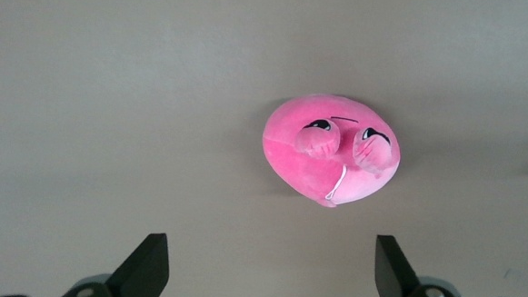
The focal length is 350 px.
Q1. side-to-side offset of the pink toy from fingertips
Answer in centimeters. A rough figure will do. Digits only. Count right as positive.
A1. +5

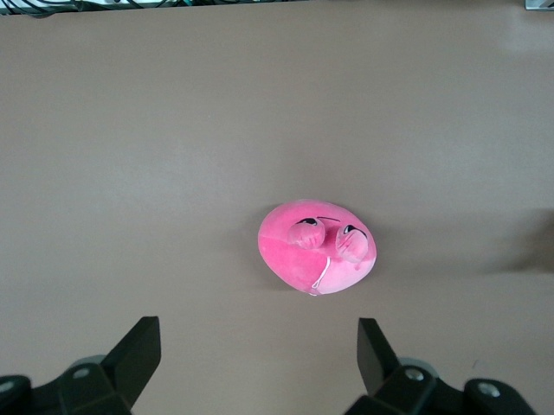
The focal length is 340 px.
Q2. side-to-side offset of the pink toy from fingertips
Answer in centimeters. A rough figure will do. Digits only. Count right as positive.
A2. +6

